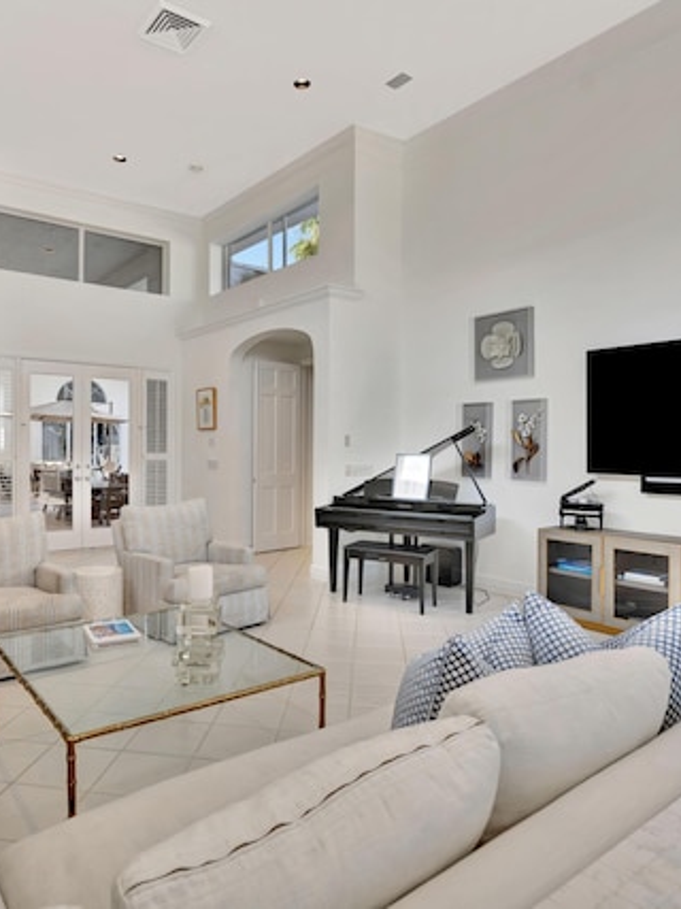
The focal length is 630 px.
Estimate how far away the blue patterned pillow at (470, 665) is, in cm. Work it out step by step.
Endpoints: (393, 708), (528, 633)
Physical span ≈ 32.3 cm
Span in the image = sqrt((528 - 393)^2 + (708 - 633)^2) = 154 px
Depth = focal length * physical span / span in the image = 630 * 32.3 / 154 = 132.1 cm
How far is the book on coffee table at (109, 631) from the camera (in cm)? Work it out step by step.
Endpoints: (86, 636), (137, 628)
Physical span ≈ 22.3 cm
Span in the image = sqrt((137 - 86)^2 + (636 - 628)^2) = 52 px
Depth = focal length * physical span / span in the image = 630 * 22.3 / 52 = 270.2 cm
